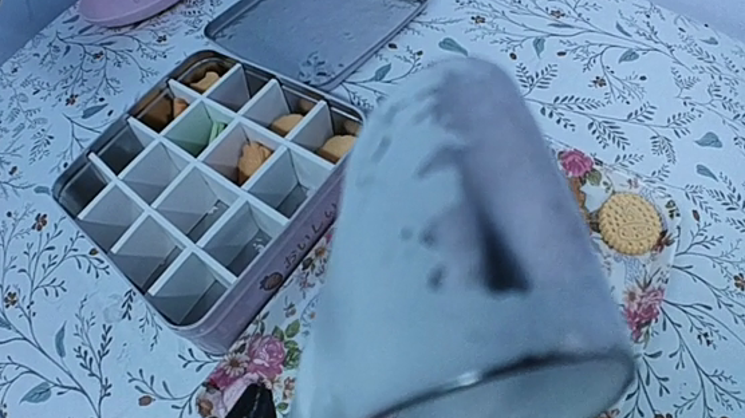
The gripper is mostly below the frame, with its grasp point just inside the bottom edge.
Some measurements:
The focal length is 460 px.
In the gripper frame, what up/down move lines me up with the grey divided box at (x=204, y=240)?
down by 63 mm

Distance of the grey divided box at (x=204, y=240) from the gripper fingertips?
187 mm

